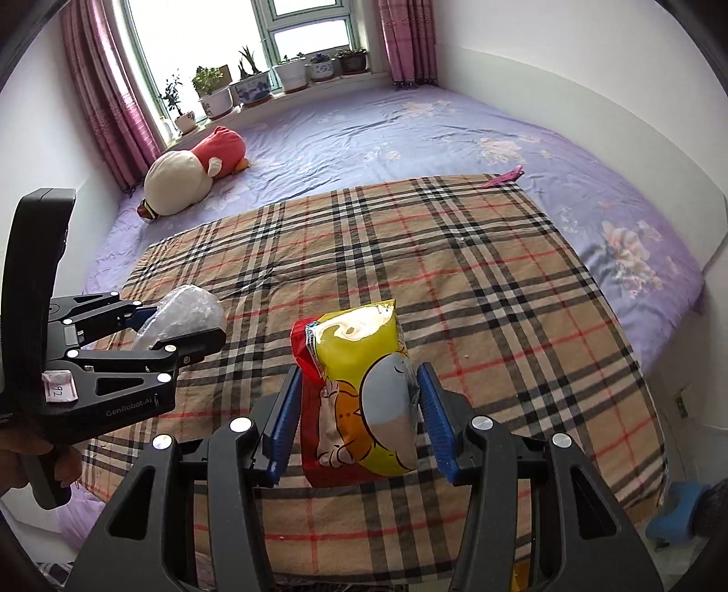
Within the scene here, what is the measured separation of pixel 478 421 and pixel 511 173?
0.359 metres

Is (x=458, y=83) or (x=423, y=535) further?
(x=458, y=83)

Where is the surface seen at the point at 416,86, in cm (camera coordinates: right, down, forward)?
(33.5, -134.4, 136.9)

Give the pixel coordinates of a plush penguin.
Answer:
(196, 169)

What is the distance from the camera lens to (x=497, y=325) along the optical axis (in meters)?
0.180

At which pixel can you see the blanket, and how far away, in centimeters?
[455,283], 21.0 centimeters

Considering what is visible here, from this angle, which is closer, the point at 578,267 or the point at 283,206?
the point at 578,267

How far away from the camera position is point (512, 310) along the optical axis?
18.5 centimetres

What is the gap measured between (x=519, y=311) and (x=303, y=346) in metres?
0.154

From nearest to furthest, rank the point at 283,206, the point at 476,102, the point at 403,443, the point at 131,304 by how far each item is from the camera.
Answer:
the point at 403,443 → the point at 131,304 → the point at 283,206 → the point at 476,102

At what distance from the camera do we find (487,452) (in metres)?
0.061

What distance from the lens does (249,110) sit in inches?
50.11

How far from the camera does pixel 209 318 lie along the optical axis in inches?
6.05

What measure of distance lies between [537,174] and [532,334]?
831mm

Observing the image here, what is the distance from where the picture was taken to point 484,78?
3.337 ft

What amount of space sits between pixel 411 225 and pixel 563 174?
33.08 inches

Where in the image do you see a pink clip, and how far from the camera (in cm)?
(505, 176), 31.3 cm

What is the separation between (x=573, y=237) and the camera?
0.546 m

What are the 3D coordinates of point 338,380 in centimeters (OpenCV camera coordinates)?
(-1.0, 3.2, 10.9)

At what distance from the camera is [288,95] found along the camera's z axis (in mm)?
1295
